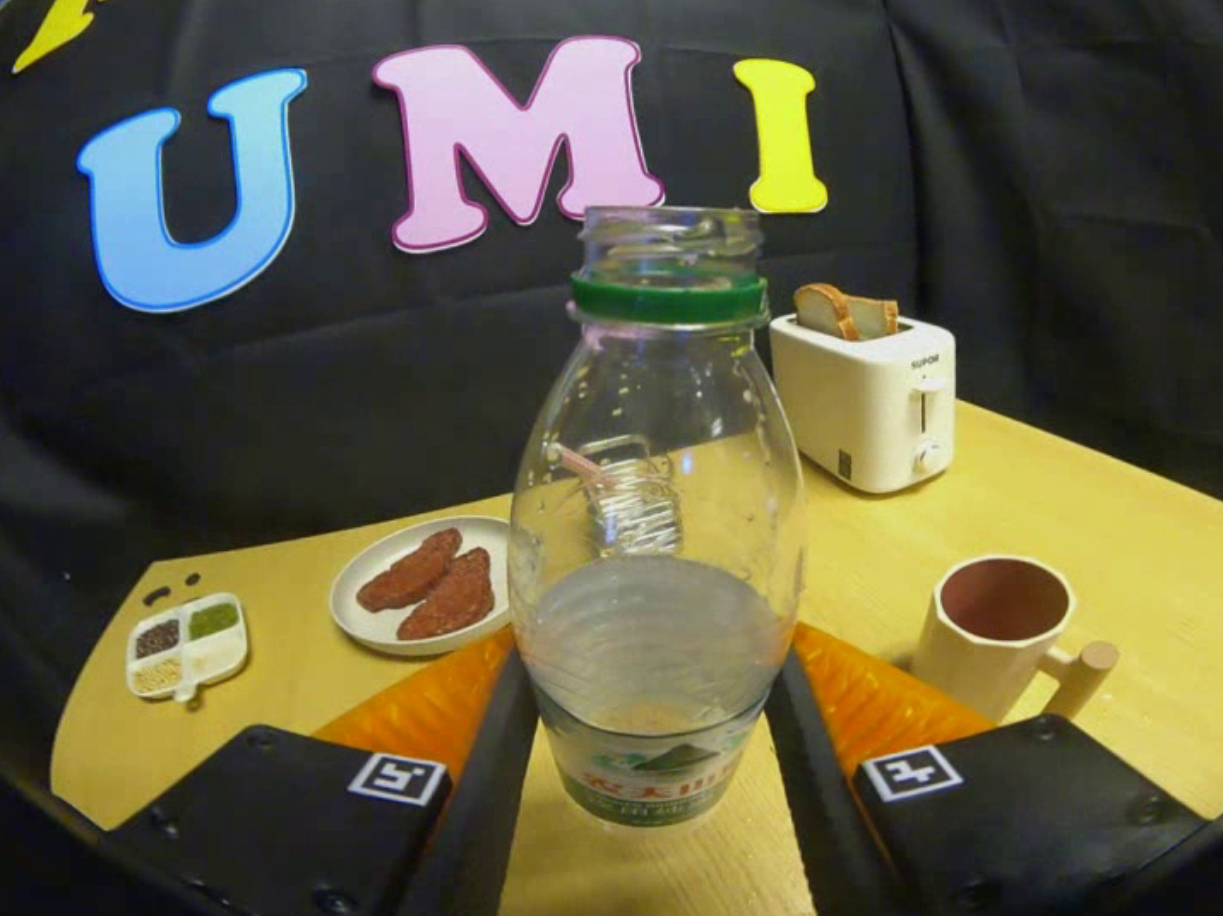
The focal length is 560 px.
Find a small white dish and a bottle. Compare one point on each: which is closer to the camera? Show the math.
Small white dish: pixel (367, 624), depth ≈ 41.4 cm
Bottle: pixel (656, 512), depth ≈ 9.0 cm
Comparison: 9.0 < 41.4
Closer: bottle
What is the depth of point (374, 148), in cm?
56.9
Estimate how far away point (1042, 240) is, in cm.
87.6
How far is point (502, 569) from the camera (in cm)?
50.5
